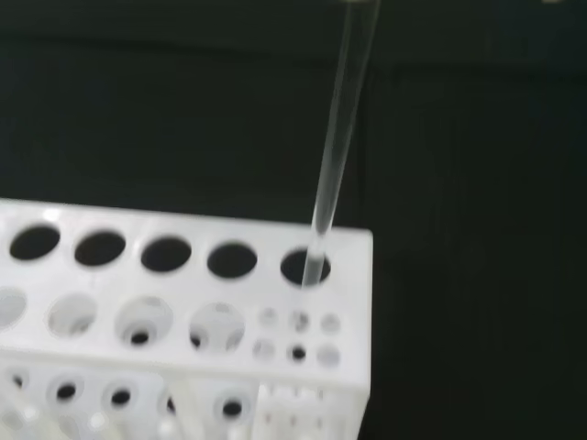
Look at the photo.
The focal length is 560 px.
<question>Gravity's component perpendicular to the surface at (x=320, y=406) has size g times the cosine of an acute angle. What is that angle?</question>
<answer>approximately 6°</answer>
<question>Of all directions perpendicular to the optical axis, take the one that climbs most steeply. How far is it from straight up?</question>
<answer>approximately 52°</answer>
